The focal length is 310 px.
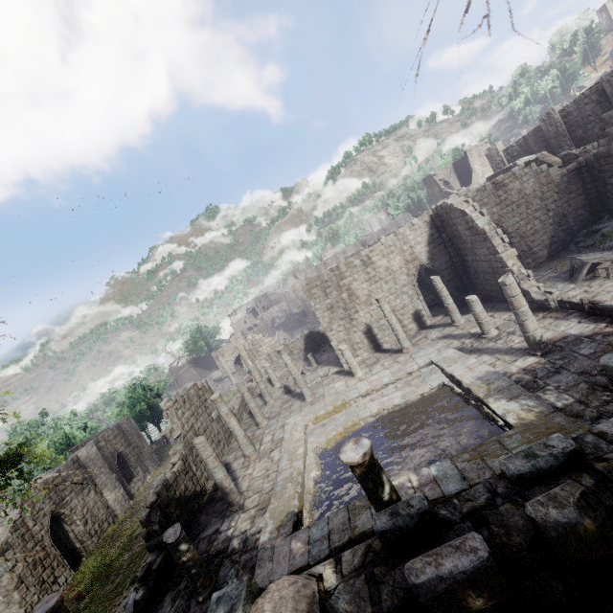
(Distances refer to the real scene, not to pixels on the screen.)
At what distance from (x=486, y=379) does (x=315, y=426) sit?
8.87m

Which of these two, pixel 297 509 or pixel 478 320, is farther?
pixel 478 320

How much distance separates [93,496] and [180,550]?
1888 centimetres

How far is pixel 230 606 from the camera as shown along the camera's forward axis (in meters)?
2.77

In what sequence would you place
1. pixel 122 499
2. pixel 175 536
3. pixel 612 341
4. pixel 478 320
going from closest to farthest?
pixel 175 536 → pixel 612 341 → pixel 478 320 → pixel 122 499

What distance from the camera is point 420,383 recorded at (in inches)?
597

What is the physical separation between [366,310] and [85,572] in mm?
22505

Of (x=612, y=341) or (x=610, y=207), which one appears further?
(x=610, y=207)

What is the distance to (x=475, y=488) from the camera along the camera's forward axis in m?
2.86

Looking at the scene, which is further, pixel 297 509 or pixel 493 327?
pixel 493 327

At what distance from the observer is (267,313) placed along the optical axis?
239 ft

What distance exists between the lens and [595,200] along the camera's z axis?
790 inches

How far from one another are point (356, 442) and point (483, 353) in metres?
11.3

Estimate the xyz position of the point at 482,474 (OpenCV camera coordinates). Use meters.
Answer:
(4.53, 4.33, 7.90)

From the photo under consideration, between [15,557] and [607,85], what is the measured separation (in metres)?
49.4

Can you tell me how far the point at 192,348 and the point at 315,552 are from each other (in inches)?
2980

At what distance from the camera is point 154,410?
34.6m

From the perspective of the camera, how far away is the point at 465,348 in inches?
611

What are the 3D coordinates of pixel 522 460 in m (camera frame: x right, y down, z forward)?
(1.91, 1.36, 2.71)

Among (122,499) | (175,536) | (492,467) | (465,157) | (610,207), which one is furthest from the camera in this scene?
(465,157)

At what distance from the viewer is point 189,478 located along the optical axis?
14.9m

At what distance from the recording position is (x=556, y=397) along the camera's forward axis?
954 centimetres

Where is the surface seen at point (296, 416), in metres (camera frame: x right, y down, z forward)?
(-0.58, 6.32, 17.66)
